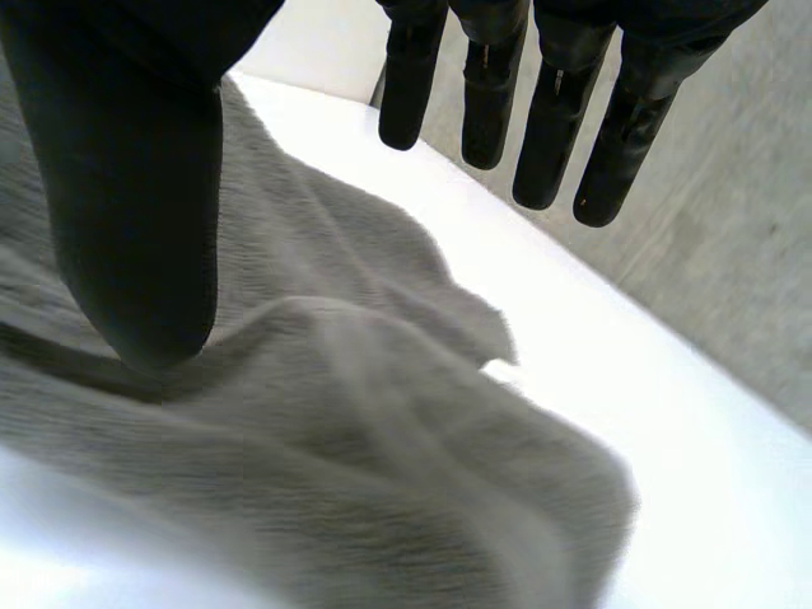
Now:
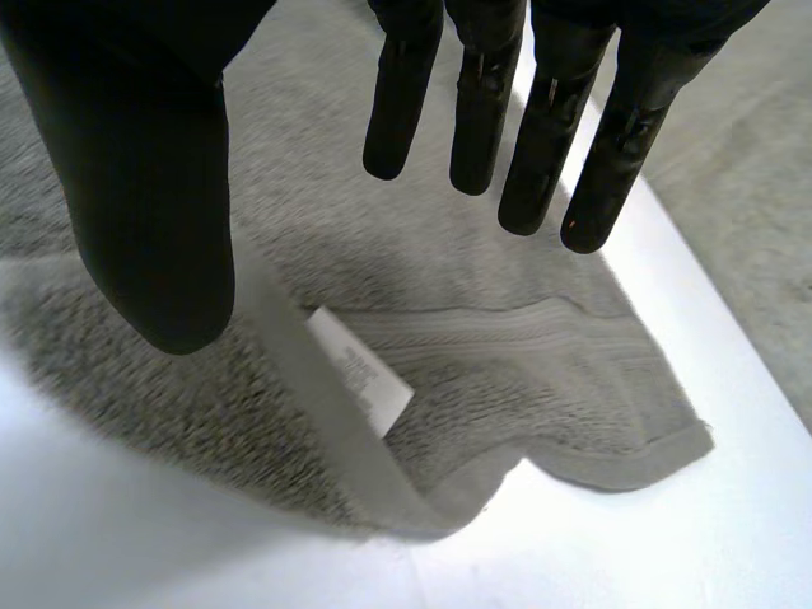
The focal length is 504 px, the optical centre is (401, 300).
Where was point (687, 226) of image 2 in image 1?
[673, 320]
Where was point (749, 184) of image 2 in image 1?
[714, 268]
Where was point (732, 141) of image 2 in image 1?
[680, 232]
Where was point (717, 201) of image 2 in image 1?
[691, 289]
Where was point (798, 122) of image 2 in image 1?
[734, 203]
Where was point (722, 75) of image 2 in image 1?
[644, 176]
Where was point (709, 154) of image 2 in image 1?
[664, 248]
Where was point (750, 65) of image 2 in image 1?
[666, 163]
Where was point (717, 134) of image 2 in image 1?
[663, 228]
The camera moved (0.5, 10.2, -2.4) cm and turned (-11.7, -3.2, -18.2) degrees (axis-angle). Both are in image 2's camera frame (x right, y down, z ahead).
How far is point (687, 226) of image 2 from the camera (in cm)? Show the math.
In image 1: (673, 320)
Lens distortion: small
With the camera's turn undone = (673, 320) rotated by (11.7, 3.2, 18.2) degrees = (704, 309)
Parallax in y = 309 - 226 = 83 px
Pixels from centre = 309 - 300 = 9 px
Depth = (focal length * move down - pixels from centre * move ahead) / parallax = (504 * 10.2 - 9 * (-2.4)) / 83 = (5140.8 - (-21.6)) / 83 = 5162.4 / 83 = 62.2 cm
